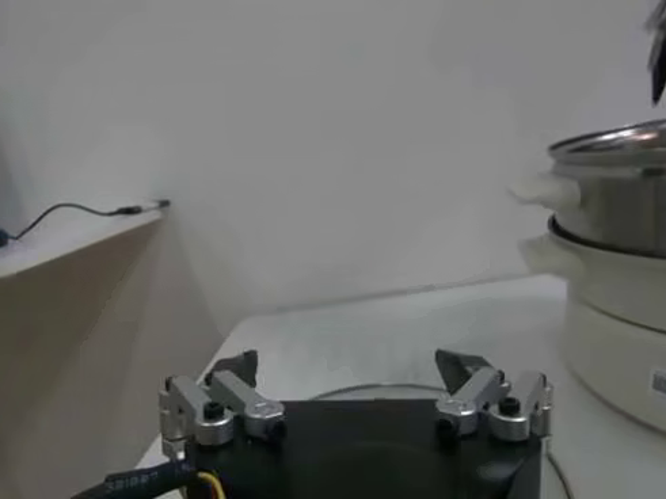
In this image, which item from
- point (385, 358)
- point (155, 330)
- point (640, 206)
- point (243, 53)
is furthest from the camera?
point (155, 330)

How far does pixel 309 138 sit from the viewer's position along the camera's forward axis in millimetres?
686

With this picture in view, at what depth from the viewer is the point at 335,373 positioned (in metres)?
0.520

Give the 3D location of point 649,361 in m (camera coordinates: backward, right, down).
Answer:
(-0.323, 0.228, 0.081)

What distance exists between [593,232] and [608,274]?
0.111 ft

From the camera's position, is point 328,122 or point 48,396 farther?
point 48,396

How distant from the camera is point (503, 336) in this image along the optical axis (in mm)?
536

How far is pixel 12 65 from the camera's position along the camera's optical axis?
2.292 feet

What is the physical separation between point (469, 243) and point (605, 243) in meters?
0.370

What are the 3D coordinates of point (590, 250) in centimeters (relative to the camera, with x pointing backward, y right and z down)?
(-34.1, 19.6, 0.0)

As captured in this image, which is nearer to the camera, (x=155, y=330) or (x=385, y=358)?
(x=385, y=358)

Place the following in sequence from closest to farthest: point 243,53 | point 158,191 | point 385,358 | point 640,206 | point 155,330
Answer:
point 640,206 → point 385,358 → point 243,53 → point 158,191 → point 155,330

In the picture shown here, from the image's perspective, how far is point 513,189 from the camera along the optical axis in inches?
15.36

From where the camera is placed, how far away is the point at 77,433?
861 millimetres

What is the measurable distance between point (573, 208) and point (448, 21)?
396 mm

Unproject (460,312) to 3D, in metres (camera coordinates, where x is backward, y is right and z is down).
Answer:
(-0.621, 0.176, 0.087)

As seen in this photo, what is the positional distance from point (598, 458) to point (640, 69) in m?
0.549

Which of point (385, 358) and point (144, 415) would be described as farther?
point (144, 415)

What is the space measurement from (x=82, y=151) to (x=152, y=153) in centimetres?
12.2

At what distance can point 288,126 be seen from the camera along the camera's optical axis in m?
0.684

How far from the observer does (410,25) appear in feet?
2.081

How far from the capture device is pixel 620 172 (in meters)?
0.307

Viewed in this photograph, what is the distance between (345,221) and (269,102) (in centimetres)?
21.7
